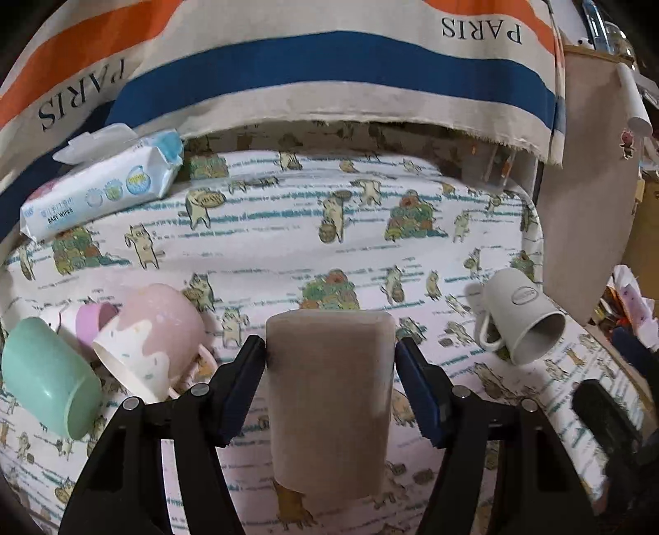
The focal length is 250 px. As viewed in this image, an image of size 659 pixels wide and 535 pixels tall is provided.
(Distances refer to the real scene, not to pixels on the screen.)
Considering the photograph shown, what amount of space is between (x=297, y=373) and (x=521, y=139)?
339mm

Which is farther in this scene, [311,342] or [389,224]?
[389,224]

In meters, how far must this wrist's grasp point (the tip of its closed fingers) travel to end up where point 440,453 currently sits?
0.145

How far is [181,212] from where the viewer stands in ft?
0.656

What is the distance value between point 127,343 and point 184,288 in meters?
0.109

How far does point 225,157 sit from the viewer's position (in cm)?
27.9

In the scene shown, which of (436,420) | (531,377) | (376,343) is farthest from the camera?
(531,377)

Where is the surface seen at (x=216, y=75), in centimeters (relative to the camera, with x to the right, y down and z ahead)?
(-12.2, -21.9, 19.3)

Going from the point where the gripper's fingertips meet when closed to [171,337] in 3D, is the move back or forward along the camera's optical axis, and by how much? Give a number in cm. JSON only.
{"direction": "forward", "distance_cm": 4.3}

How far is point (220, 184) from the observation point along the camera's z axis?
0.729 feet

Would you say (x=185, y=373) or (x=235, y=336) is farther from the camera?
(x=235, y=336)

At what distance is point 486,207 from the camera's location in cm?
32.0

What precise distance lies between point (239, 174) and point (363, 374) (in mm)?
264

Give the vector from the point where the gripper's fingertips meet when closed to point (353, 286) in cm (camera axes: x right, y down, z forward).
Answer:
(3.1, -2.1, 18.3)

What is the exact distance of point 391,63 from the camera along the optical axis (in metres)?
0.206

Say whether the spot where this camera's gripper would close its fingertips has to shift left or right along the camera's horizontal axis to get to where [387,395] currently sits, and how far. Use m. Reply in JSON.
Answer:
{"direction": "right", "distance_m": 0.027}

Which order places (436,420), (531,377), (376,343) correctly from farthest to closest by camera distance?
(531,377) → (376,343) → (436,420)

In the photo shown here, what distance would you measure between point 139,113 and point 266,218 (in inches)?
8.27

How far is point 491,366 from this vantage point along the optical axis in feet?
0.749

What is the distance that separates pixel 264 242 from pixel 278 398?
0.550 feet

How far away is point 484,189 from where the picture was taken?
0.308 m

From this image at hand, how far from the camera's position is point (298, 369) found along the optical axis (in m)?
0.106

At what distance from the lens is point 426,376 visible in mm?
84

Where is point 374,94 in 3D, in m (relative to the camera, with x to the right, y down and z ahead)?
(0.051, -0.200, 0.226)

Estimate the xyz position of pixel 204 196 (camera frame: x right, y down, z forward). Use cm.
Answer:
(-11.3, -7.1, 20.5)

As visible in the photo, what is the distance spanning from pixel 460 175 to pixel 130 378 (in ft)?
1.695

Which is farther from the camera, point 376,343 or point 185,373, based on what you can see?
point 185,373
